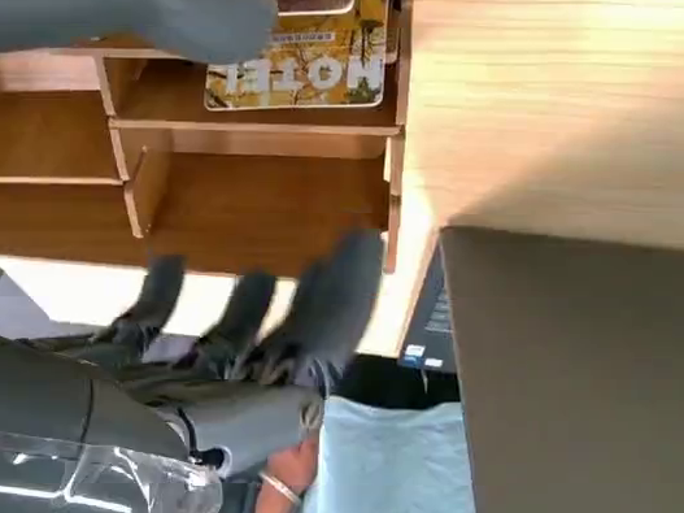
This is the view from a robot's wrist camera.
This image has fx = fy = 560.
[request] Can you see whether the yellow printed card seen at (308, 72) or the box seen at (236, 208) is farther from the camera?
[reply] Seen from the camera, of the yellow printed card seen at (308, 72) and the box seen at (236, 208) the further one is the box.
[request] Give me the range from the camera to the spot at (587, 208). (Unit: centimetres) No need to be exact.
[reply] From where the picture was taken, the spot at (587, 208) is about 38 cm away.
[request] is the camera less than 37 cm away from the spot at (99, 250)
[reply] yes
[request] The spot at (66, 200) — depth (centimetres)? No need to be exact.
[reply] The estimated depth of the spot at (66, 200) from the camera is 24 cm.
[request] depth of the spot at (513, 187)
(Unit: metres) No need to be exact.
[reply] The distance between the lens and the spot at (513, 187) is 0.37 m.
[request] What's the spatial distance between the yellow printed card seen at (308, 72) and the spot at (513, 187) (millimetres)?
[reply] The vector from the yellow printed card seen at (308, 72) to the spot at (513, 187) has a length of 233 mm.
